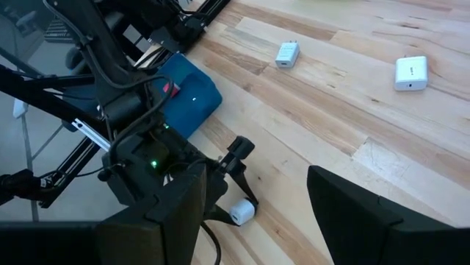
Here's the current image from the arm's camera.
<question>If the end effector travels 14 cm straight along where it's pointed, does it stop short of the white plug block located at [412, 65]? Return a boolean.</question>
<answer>true</answer>
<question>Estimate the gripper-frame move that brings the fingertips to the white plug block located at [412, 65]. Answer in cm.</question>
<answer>In the end effector's own frame, reaching the white plug block located at [412, 65] takes a move of 26.0 cm right, 2.6 cm up and 28.0 cm forward.</answer>
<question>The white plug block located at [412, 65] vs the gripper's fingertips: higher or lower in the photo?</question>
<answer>In the photo, the white plug block located at [412, 65] appears higher than the gripper's fingertips.</answer>
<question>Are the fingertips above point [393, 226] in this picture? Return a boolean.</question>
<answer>True.</answer>
